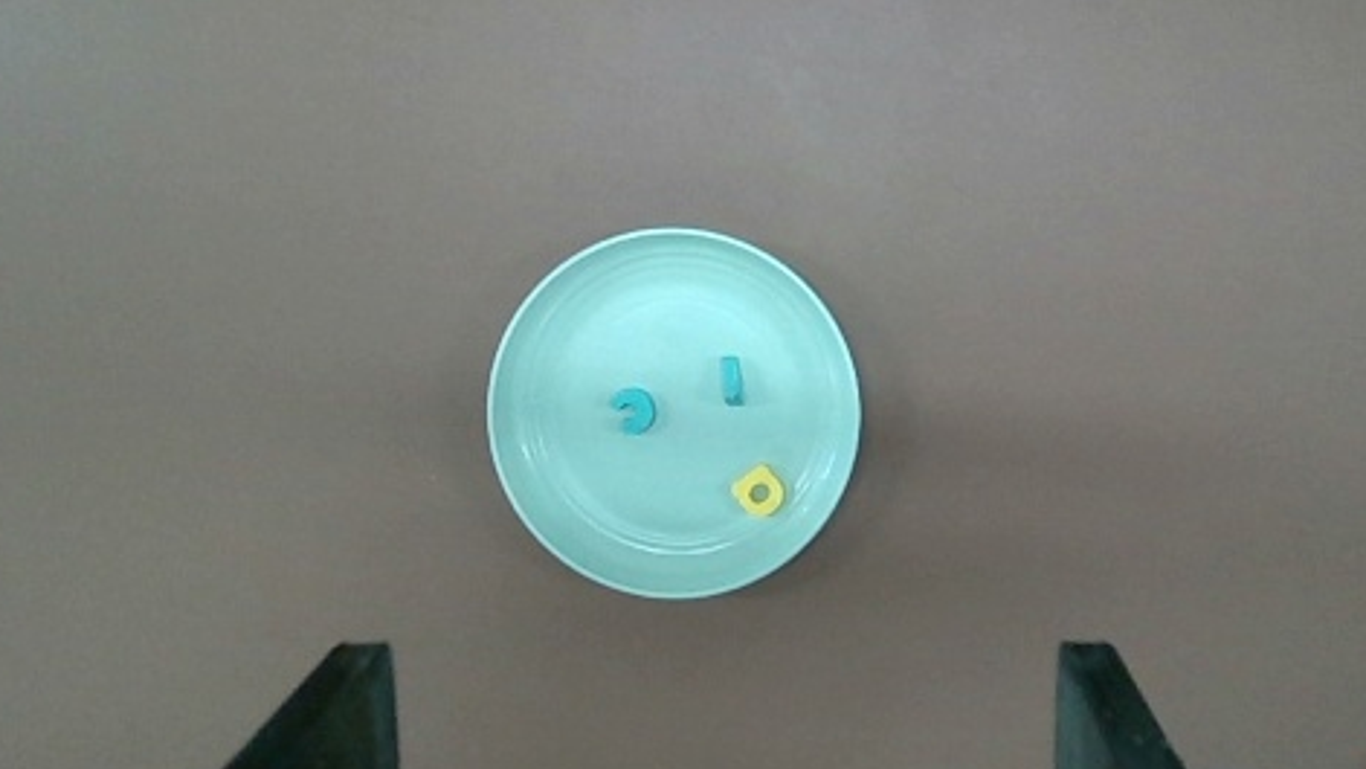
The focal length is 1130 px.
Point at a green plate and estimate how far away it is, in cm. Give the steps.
Position in the image: (691, 317)
Edges: (488, 413), (859, 413)
Apparent span = 859 - 488 = 371 px
Real span ≈ 19.6 cm
Depth = focal length × real span / apparent span = 1130 × 19.6 / 371 = 59.7 cm
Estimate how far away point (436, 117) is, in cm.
61.3
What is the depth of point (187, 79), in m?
0.613
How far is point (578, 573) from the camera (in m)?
0.621
